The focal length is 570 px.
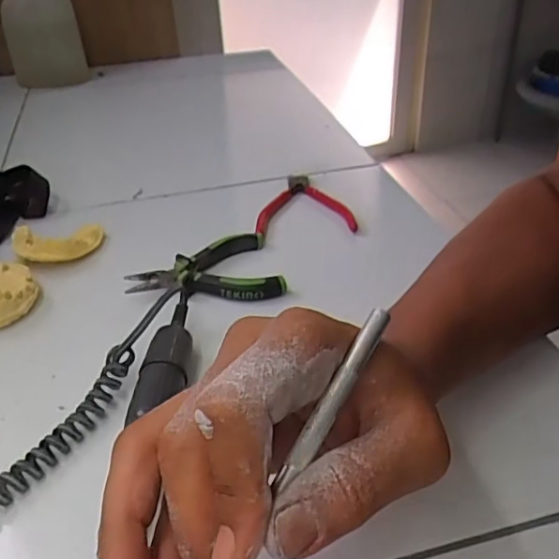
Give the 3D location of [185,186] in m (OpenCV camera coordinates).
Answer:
(-0.174, -0.172, 1.060)

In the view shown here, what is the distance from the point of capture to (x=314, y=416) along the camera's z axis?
0.646 feet

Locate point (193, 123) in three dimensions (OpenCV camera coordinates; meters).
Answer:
(-0.138, -0.251, 0.921)

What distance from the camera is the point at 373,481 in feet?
0.617

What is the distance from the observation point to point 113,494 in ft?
0.627

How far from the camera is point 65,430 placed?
0.319 meters

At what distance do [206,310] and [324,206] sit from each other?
168 mm

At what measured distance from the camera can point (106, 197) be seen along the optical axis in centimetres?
104.6

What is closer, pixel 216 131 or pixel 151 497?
pixel 151 497

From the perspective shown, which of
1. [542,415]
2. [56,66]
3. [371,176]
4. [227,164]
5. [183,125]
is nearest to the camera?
[542,415]

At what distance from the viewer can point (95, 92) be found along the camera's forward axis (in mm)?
852

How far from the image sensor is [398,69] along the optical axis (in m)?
2.147

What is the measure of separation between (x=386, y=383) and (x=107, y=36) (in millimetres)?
810

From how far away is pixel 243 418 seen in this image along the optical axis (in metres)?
0.170

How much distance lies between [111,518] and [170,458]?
0.026 m

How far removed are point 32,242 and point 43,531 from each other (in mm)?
240

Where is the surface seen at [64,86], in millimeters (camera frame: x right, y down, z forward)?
(-316, -283, 843)

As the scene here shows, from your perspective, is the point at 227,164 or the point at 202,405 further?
the point at 227,164

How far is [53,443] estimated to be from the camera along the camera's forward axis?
31.4cm

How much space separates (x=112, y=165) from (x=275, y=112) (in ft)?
1.051

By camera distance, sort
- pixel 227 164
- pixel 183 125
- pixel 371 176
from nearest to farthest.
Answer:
pixel 371 176
pixel 183 125
pixel 227 164

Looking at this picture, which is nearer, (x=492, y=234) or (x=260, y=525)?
(x=260, y=525)

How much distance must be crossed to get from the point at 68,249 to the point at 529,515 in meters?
0.366
